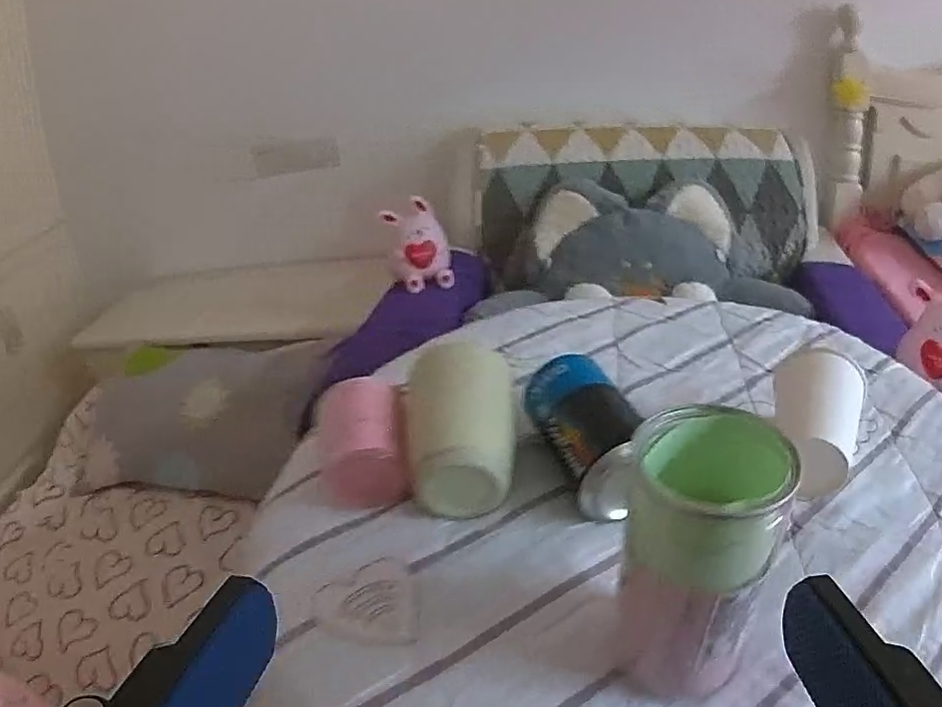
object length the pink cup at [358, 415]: 88 mm
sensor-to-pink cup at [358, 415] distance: 394 mm
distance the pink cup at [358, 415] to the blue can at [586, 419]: 148 mm
